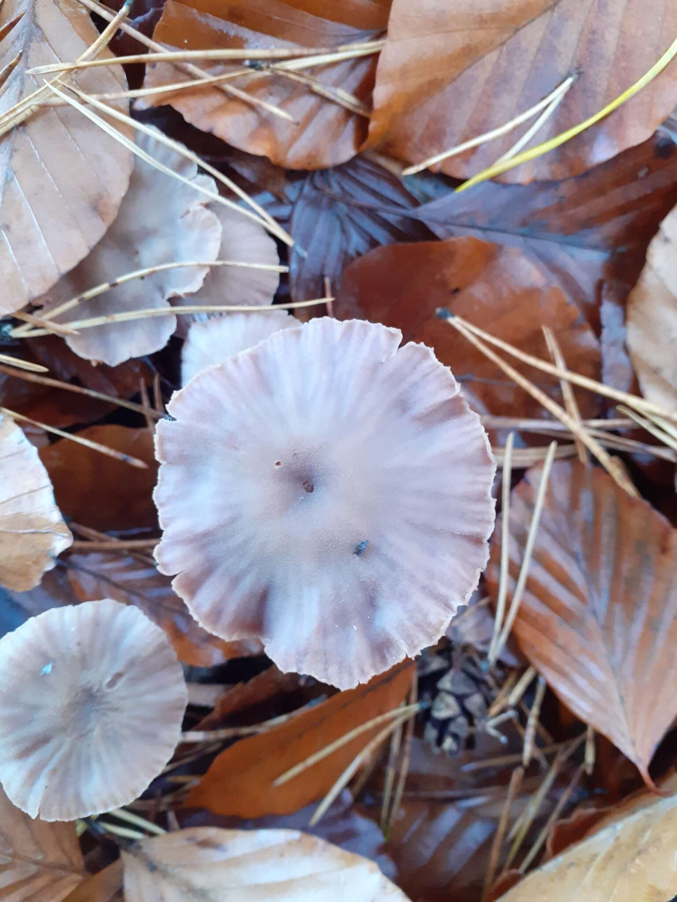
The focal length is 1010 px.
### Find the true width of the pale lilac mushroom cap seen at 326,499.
2.3 inches

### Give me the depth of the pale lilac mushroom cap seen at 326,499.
6.5 inches

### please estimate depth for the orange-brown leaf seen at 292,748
7.7 inches

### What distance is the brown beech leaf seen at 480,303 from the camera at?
7.9 inches

